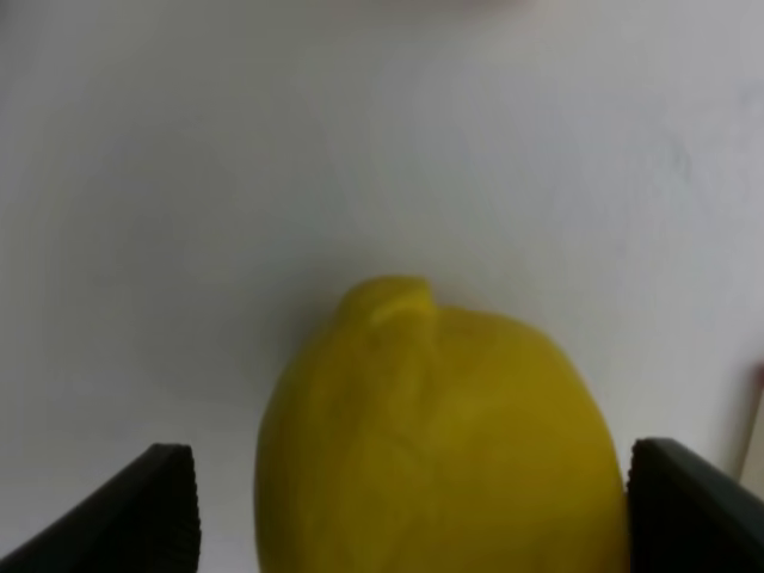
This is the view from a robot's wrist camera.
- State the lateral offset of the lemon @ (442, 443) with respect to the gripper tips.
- Right by 3 mm.
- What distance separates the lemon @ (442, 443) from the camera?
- 94 mm.
